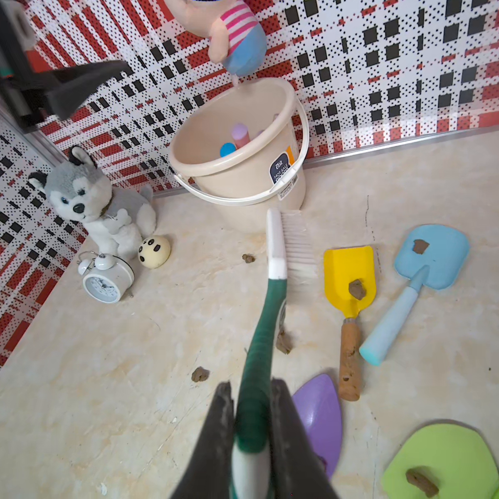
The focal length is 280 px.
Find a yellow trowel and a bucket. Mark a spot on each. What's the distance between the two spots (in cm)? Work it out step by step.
Yellow trowel: pixel (350, 279), depth ≈ 39.4 cm
Bucket: pixel (253, 181), depth ≈ 40.9 cm
Gap across the image ≈ 19.1 cm
Depth gap = 40.9 - 39.4 = 1.5 cm
Distance = sqrt(gap across the image^2 + depth gap^2) = sqrt(19.1^2 + 1.5^2) = 19.2 cm
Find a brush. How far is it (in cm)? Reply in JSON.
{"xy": [289, 248], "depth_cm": 17.1}
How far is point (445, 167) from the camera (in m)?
0.450
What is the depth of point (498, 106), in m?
0.471
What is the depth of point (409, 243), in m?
0.390
